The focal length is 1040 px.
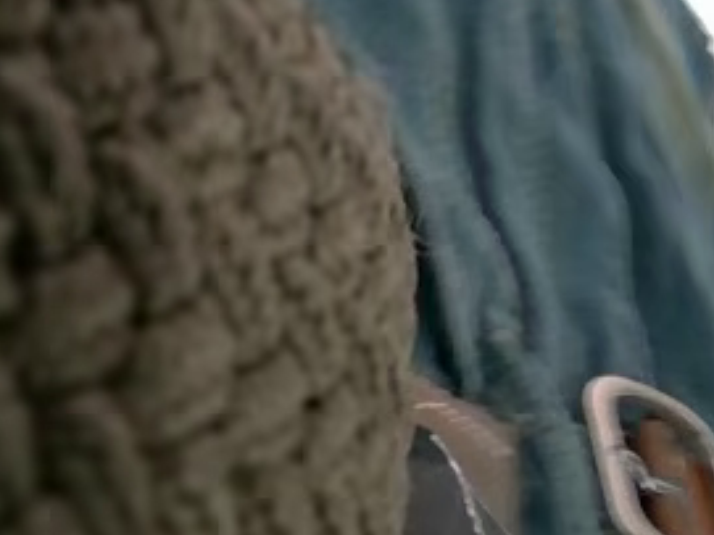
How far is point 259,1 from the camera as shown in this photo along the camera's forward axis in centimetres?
6.3

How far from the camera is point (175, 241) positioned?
0.055 meters

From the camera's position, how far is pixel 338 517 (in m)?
0.060

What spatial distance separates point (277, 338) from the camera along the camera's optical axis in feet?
0.194

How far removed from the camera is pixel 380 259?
70 millimetres

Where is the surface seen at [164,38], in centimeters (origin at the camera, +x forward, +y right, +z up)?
(5.6, -1.1, 1.2)

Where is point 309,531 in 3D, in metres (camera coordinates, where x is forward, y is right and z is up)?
(0.058, -0.003, -0.015)

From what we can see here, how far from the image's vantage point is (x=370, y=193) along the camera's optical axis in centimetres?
7.0

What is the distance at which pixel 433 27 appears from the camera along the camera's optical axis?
19.6 cm

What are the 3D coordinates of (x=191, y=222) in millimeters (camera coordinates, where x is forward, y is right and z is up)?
(56, -9, 3)

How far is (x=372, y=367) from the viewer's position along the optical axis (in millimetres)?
67

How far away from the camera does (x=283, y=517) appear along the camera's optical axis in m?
0.057
